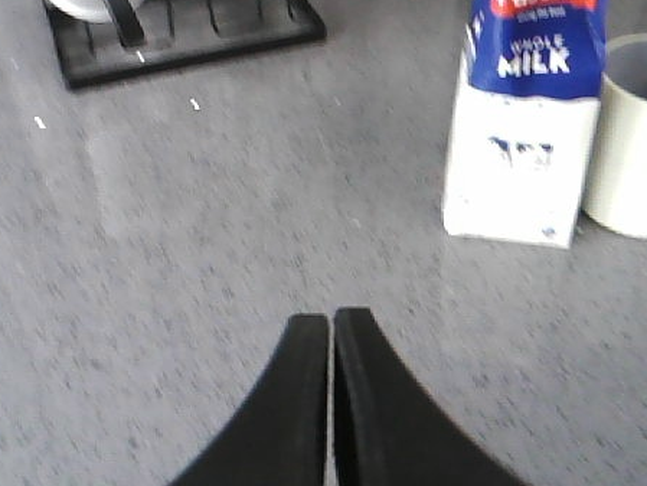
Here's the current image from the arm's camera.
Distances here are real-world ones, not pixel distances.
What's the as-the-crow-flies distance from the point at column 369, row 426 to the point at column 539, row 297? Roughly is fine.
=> approximately 35 centimetres
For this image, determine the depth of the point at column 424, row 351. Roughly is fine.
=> approximately 39 centimetres
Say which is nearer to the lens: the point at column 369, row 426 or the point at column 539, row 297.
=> the point at column 369, row 426
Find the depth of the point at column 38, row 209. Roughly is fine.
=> approximately 48 centimetres
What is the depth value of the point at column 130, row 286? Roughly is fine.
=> approximately 43 centimetres
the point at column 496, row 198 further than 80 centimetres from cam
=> no
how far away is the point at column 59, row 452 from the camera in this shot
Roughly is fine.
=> approximately 36 centimetres
